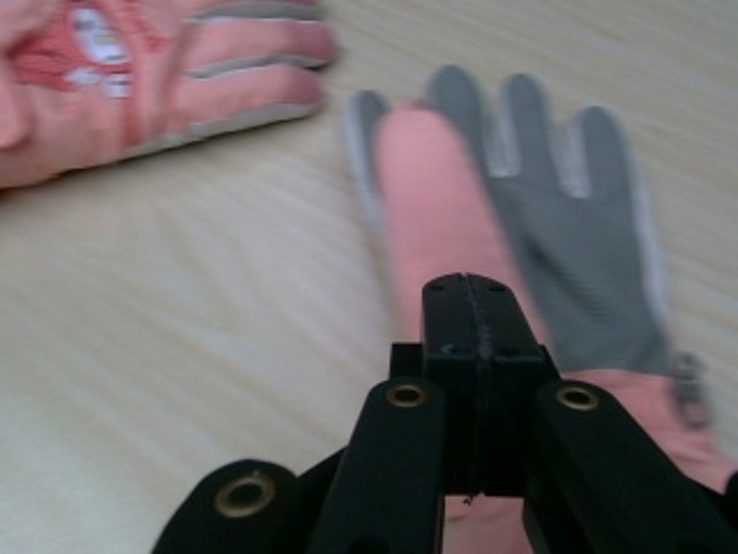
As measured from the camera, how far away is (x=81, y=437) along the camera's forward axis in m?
0.175

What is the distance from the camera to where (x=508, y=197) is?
208mm

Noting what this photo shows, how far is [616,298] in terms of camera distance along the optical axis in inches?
7.17

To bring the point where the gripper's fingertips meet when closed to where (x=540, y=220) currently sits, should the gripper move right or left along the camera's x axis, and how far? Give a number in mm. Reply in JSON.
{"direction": "right", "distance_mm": 52}

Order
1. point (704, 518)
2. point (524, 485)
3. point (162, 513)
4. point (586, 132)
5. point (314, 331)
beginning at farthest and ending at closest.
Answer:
point (586, 132) > point (314, 331) > point (162, 513) > point (524, 485) > point (704, 518)

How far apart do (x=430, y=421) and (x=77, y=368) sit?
16.5 centimetres

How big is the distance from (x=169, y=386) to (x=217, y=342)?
2.2cm

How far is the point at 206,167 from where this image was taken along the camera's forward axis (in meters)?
0.231

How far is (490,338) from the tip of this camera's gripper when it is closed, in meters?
0.031

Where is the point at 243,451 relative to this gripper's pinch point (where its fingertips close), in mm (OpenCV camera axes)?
(-60, 51, 59)

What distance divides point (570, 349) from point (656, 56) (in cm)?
18.3

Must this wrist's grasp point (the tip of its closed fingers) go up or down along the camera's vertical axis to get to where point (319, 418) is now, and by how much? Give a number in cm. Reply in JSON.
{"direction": "down", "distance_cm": 4.2}

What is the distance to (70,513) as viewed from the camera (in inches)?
6.43

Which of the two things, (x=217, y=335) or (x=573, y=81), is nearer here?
(x=217, y=335)

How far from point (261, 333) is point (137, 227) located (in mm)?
74

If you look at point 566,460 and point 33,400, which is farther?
point 33,400

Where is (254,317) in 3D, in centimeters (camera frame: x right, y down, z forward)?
(-4.3, 1.5, 19.4)

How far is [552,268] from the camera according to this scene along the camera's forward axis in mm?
191

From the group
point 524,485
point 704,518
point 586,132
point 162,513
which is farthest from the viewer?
point 586,132

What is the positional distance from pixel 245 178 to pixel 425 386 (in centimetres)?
17.6

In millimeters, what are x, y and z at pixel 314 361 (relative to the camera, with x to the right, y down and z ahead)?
(-19, 30, 184)

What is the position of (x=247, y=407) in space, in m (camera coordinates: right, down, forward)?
(-0.041, 0.045, 0.177)

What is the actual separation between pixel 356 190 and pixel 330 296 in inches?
2.06

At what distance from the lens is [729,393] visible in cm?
16.8

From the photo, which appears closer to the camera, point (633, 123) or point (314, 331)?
point (314, 331)

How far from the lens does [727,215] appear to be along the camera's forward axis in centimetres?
20.3

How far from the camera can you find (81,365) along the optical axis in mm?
187
